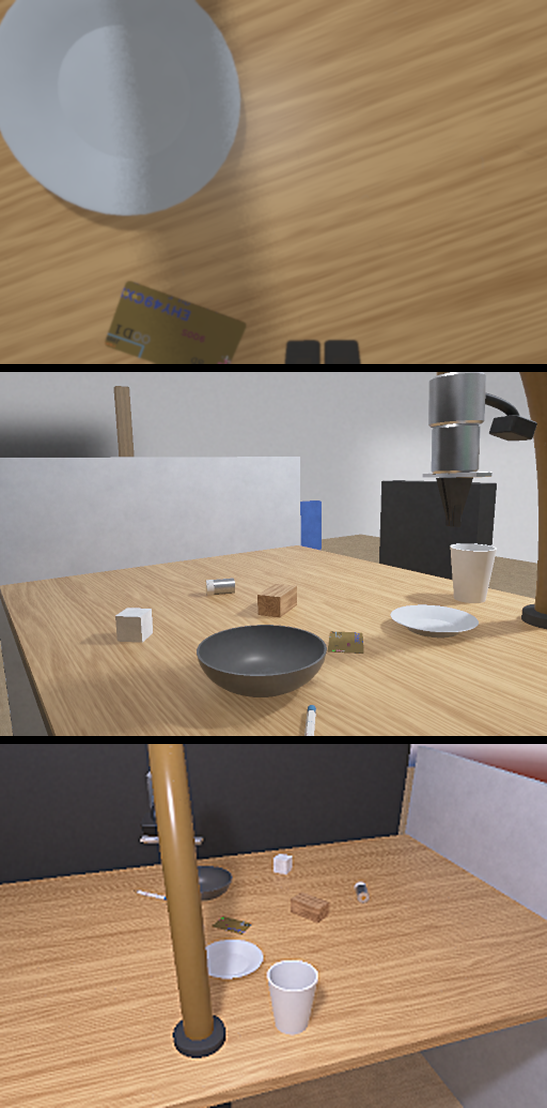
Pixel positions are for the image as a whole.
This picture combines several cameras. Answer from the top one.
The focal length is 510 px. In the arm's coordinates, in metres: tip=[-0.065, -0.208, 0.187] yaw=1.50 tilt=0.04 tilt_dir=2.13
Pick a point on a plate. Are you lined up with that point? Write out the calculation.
Plate: pixel (114, 99)
Spot straight below the gripper: (311, 171)
Error right in the picture ≈ -0.116 m
Error up in the picture ≈ 0.049 m
Picture right, in the arm's axes = (cos(yaw), sin(yaw)) = (cos(1.50), sin(1.50)) = (0.071, 0.997)
Picture up, in the arm's axes = (-sin(yaw), cos(yaw)) = (-0.997, 0.071)
Move = error right · picture right + error up · picture up = -0.116 · (0.071, 0.997) + 0.049 · (-0.997, 0.071) = (-0.057, -0.112) m
Goal = tip + move = (-0.065, -0.208) + (-0.057, -0.112) = (-0.122, -0.320) m
Distance to move = √((-0.057)² + (-0.112)²) = 0.126 m
Lined up (within 0.02 m)? 0.126 ≥ 0.02, so no
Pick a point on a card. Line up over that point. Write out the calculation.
Card: pixel (171, 329)
Spot straight below the gripper: (311, 171)
Error right in the picture ≈ -0.098 m
Error up in the picture ≈ -0.108 m
Picture right, in the arm's axes = (cos(yaw), sin(yaw)) = (cos(1.50), sin(1.50)) = (0.071, 0.997)
Picture up, in the arm's axes = (-sin(yaw), cos(yaw)) = (-0.997, 0.071)
Move = error right · picture right + error up · picture up = -0.098 · (0.071, 0.997) + (-0.108) · (-0.997, 0.071) = (0.101, -0.105) m
Goal = tip + move = (-0.065, -0.208) + (0.101, -0.105) = (0.036, -0.313) m
Distance to move = √(0.101² + (-0.105)²) = 0.146 m
Lined up to begin with (within 0.02 m)? 0.146 ≥ 0.02, so no
